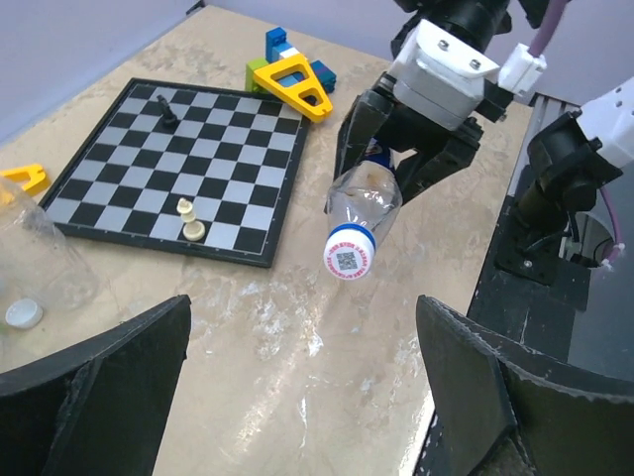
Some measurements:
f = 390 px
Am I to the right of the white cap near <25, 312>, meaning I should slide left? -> Yes
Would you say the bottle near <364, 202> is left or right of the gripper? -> To bring the tool in line with the bottle near <364, 202>, nudge it right.
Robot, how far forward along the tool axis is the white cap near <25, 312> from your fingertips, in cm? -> Only counting the approach direction, the white cap near <25, 312> is forward of the fingertip plane by 14.2 cm.
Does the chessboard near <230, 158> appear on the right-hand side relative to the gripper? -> No
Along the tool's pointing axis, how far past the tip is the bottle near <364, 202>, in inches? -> Depth-wise, along the approach, the bottle near <364, 202> lies in front of the fingers by 4.3 in.
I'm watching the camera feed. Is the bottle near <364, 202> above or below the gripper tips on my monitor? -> The bottle near <364, 202> appears above the gripper tips in the photo.
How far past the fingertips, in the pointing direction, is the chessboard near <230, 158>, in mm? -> In the pointing direction, the distance still to close between the jaws and the chessboard near <230, 158> is 374 mm.
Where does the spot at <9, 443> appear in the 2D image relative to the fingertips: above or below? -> The spot at <9, 443> appears below the fingertips in the 2D image.
